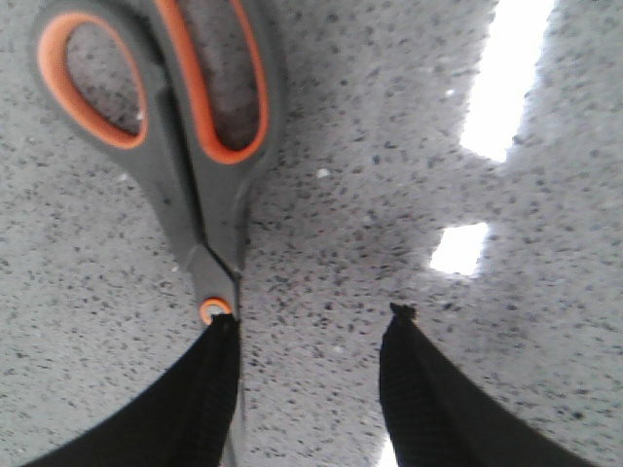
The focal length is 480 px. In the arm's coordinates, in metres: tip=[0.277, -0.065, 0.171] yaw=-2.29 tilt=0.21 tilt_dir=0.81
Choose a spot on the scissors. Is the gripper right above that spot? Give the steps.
Scissors: pixel (196, 180)
Going straight down, the gripper lands at: (340, 260)
Gap right in the image ≈ -0.049 m
Gap up in the image ≈ 0.027 m
Image right, in the arm's axes = (cos(yaw), sin(yaw)) = (cos(-2.29), sin(-2.29)) = (-0.659, -0.752)
Image up, in the arm's axes = (-sin(yaw), cos(yaw)) = (0.752, -0.659)
Move = gap right × image right + gap up × image up = -0.049 × (-0.659, -0.752) + 0.027 × (0.752, -0.659) = (0.053, 0.019) m
Goal = tip + move = (0.277, -0.065) + (0.053, 0.019) = (0.330, -0.046) m
Distance to move = √(0.053² + 0.019²) = 0.056 m
Lined up (within 0.02 m)? 0.056 ≥ 0.02, so no
